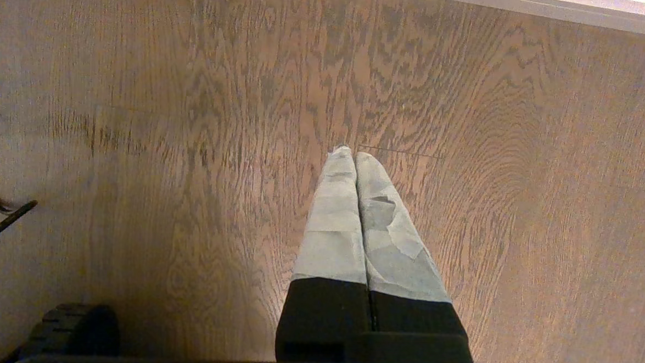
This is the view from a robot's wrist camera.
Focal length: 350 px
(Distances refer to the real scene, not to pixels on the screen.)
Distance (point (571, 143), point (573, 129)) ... 2.2cm
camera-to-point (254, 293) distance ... 58.1cm
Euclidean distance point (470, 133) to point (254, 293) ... 43.0cm
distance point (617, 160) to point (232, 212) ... 61.6cm
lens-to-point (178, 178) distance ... 54.5cm
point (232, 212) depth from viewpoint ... 55.7cm
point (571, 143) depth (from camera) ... 55.2cm
